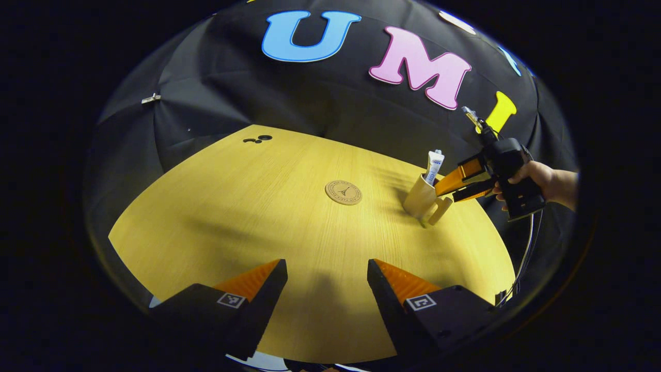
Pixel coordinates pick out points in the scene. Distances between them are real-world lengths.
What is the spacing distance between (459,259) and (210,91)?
1.046 metres

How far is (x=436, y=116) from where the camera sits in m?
0.473

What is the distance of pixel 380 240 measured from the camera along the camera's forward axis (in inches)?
11.88

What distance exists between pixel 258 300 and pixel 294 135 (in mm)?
660

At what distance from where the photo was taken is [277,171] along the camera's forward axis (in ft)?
1.348

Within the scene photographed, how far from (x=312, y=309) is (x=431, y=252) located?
0.907 feet

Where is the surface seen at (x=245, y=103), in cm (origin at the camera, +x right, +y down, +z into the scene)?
(-35.5, -41.3, 54.5)

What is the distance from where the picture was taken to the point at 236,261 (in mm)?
197

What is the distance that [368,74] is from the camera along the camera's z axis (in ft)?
1.366

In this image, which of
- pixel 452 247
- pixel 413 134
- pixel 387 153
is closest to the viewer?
pixel 452 247

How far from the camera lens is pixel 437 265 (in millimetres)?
256

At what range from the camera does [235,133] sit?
1.804 ft

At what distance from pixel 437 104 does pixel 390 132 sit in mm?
237

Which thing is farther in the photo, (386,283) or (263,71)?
(263,71)

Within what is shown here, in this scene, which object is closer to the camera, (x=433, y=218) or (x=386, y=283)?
(x=386, y=283)

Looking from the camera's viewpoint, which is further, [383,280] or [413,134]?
[413,134]

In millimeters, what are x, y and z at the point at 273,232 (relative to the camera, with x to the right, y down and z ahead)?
(-95, 84, 263)

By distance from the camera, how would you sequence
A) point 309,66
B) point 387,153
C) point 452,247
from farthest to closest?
point 387,153 > point 309,66 > point 452,247

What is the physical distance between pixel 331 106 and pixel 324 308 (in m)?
0.652

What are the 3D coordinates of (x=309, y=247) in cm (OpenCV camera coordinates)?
(-3.3, 10.8, 25.7)

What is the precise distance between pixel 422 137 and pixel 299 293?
68.9 centimetres

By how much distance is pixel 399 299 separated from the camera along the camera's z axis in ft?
0.243

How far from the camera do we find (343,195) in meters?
0.396
